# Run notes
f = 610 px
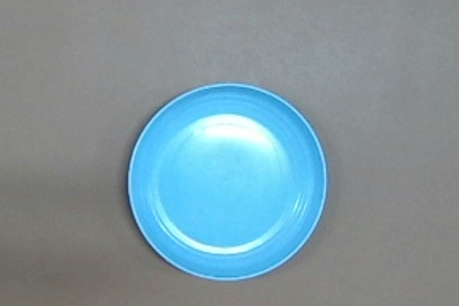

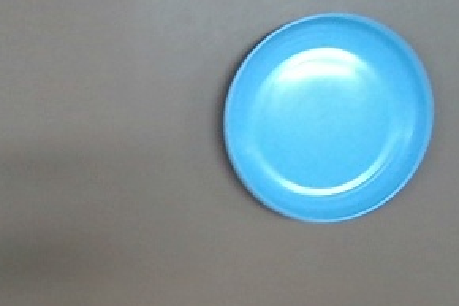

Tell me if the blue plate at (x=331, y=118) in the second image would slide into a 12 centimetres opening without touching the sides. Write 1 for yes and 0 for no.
0
